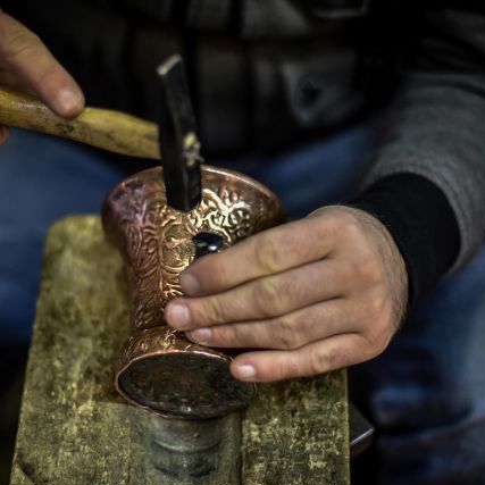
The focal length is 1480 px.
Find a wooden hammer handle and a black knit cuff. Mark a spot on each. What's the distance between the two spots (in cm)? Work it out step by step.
Wooden hammer handle: pixel (50, 123), depth ≈ 94.0 cm
Black knit cuff: pixel (415, 226), depth ≈ 102.5 cm
Offset in the image plane ≈ 25.2 cm
Depth offset = 102.5 - 94.0 = 8.5 cm
Distance = sqrt(offset in the image plane^2 + depth offset^2) = sqrt(25.2^2 + 8.5^2) = 26.6 cm
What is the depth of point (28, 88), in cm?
95.4
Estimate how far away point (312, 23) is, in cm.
115.3
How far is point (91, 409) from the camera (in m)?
0.997
